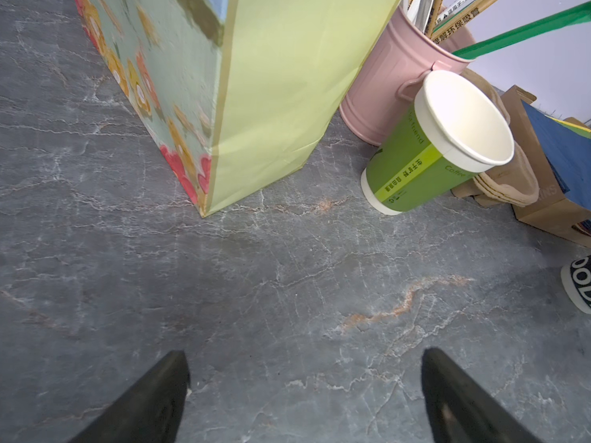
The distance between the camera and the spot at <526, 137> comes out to 37 cm.
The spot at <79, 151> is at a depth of 20 cm.
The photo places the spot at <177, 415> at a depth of 9 cm.
